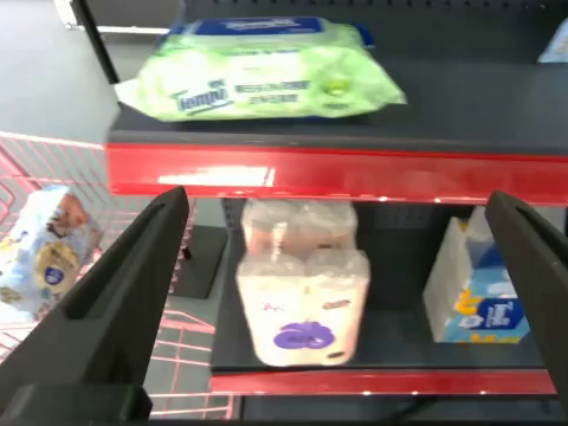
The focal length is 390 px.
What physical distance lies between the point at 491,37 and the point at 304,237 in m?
0.318

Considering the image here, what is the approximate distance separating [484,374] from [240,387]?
374 mm

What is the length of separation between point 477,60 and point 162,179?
314mm

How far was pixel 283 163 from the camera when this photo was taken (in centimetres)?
28.1

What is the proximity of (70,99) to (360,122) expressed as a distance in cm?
214.2

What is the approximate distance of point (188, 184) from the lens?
0.947ft

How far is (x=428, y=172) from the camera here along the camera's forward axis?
0.919 ft

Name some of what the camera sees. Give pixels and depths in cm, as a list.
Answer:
- small tissue box (471, 295): 49.5 cm
- green wipes pack (258, 72): 26.3 cm
- white roll pack (302, 295): 46.1 cm
- cartoon-print pack (34, 256): 55.2 cm

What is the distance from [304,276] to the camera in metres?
0.476

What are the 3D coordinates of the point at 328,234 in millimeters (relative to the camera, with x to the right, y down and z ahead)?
(59, 30, 533)

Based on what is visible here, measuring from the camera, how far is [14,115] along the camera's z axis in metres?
2.002

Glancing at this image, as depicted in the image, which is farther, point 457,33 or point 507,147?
point 457,33

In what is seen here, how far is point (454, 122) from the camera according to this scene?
0.971 feet

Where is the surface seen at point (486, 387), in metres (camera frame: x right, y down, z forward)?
(0.318, 0.275, 0.592)

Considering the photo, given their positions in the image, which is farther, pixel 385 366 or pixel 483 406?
pixel 483 406

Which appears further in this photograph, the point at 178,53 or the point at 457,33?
the point at 457,33

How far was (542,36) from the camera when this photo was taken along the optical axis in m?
0.416

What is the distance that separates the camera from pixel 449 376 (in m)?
0.586
